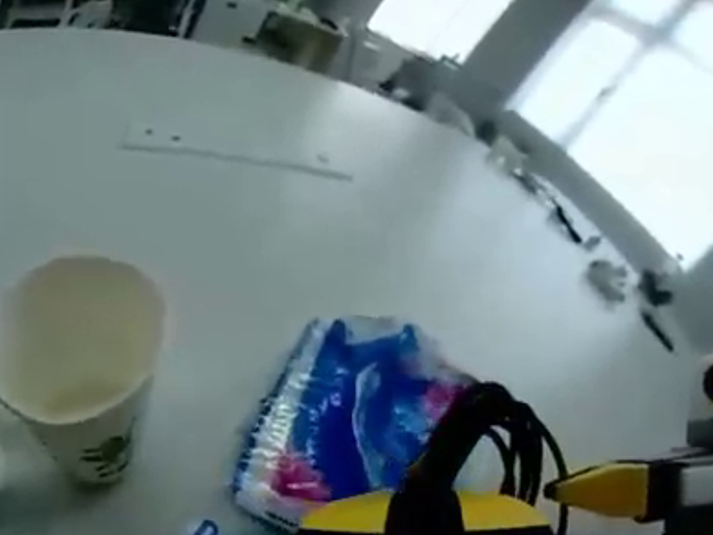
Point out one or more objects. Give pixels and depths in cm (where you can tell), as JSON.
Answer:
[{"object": "paper cup", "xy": [77, 356], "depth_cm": 13.7}, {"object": "blue tissue pack", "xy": [347, 416]}]

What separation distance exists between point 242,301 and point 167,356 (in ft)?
0.235

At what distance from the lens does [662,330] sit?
889mm

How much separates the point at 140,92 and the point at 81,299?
44.4 cm

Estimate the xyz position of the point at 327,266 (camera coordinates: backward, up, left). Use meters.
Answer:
(-0.336, 0.001, 0.025)

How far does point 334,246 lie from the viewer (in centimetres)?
36.3

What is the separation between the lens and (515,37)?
2514 mm

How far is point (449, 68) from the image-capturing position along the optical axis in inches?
88.29

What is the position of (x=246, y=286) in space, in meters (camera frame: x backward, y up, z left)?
(-0.272, -0.012, 0.079)

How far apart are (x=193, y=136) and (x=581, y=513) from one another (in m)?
0.543

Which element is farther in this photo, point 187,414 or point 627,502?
point 187,414

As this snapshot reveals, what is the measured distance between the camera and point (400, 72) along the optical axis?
8.687ft

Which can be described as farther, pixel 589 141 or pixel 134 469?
pixel 589 141

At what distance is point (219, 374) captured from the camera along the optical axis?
8.21 inches

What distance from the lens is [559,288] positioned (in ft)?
2.012

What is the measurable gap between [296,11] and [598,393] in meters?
3.450

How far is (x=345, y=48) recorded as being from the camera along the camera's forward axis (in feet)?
9.315

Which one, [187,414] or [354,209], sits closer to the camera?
[187,414]
